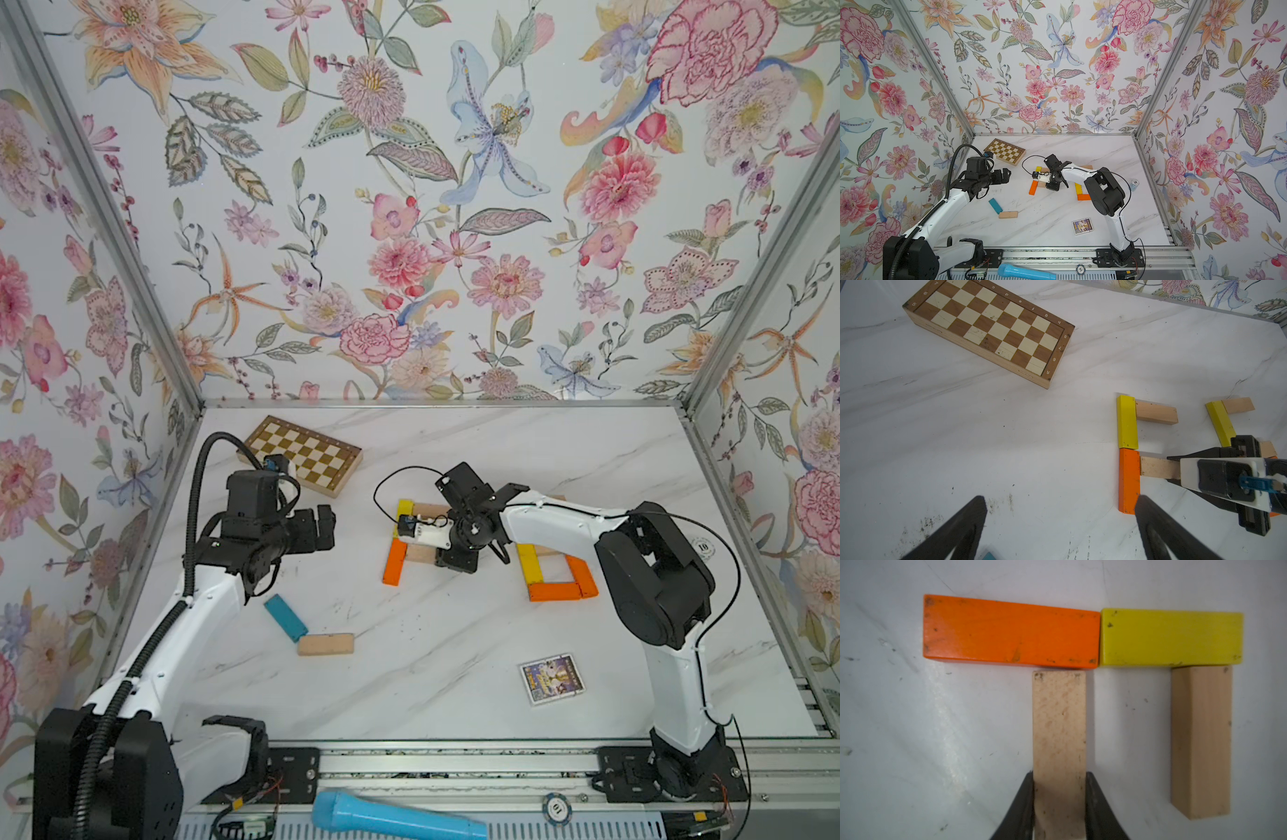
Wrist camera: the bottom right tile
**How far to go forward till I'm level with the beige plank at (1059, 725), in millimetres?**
6

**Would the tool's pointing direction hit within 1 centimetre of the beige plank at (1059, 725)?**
No

